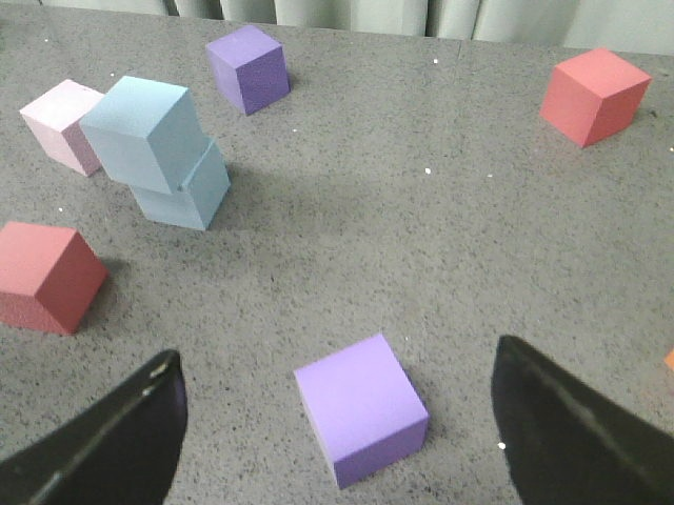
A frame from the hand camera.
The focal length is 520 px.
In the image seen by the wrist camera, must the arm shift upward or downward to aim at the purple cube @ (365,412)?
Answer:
Down
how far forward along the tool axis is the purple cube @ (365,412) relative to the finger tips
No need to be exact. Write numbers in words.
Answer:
One hundred forty-eight millimetres
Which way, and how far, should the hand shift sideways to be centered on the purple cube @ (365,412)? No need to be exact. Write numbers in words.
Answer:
Right: fourteen millimetres
